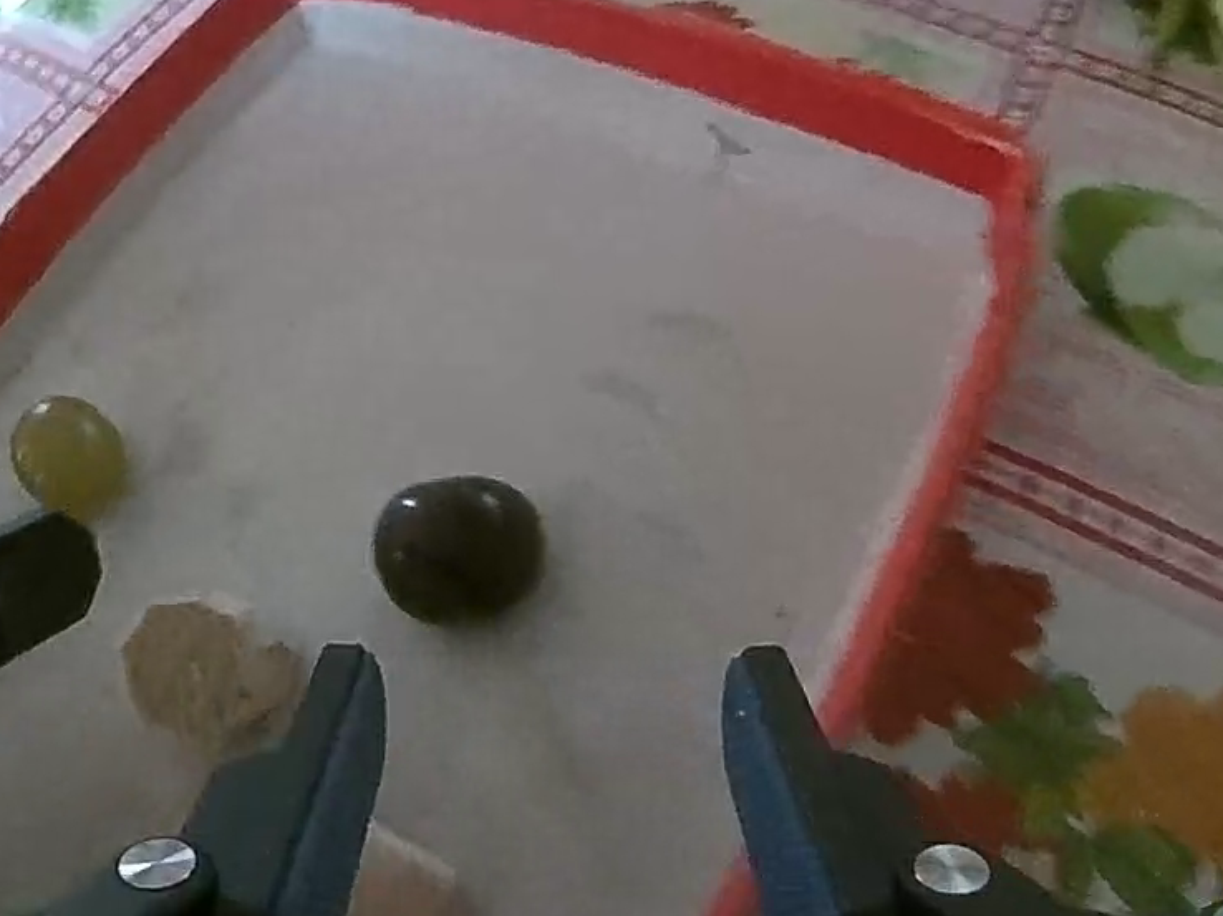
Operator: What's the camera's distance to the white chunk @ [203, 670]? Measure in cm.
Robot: Approx. 15.3 cm.
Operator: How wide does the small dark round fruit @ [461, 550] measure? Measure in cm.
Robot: Approx. 2.8 cm.
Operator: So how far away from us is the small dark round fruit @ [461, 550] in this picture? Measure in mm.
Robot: Approx. 160 mm.
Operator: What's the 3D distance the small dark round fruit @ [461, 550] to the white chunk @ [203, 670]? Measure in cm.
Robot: Approx. 4.6 cm.
